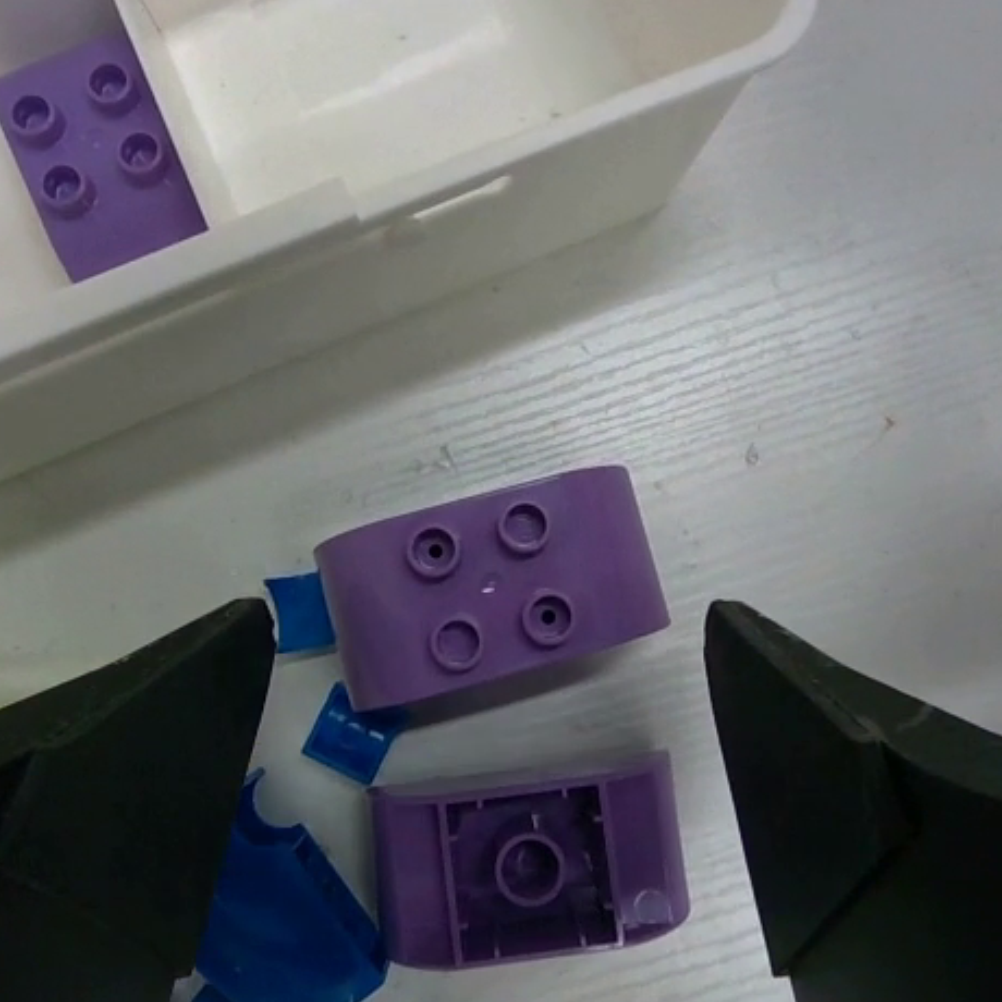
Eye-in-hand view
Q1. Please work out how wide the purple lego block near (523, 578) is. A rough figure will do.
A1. About 3 cm.

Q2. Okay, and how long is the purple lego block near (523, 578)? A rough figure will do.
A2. About 6 cm.

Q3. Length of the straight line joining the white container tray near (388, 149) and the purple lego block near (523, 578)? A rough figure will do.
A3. About 11 cm.

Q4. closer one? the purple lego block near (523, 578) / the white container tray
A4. The purple lego block.

